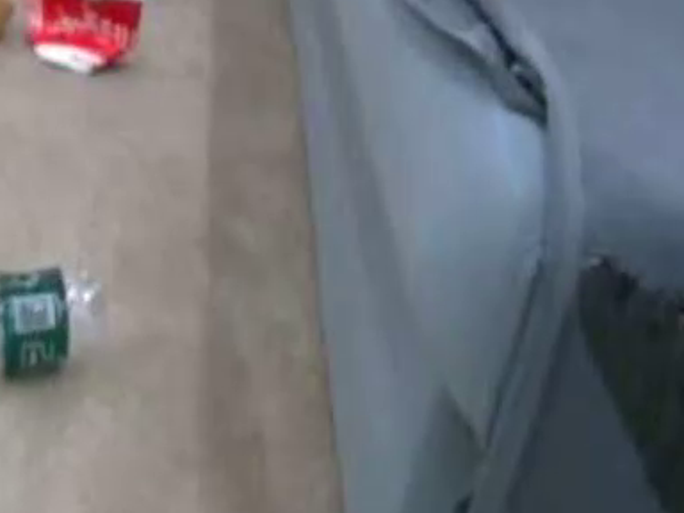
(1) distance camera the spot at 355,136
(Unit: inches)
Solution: The spot at 355,136 sits about 28.9 inches away.
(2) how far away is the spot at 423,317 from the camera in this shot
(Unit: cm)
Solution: Looks like 51.4 centimetres.
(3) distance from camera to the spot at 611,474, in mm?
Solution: Roughly 474 millimetres from the viewpoint.
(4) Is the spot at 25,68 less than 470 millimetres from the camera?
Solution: No
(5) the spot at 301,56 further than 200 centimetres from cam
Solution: No
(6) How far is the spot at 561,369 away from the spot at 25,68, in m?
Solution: It's about 0.820 metres.
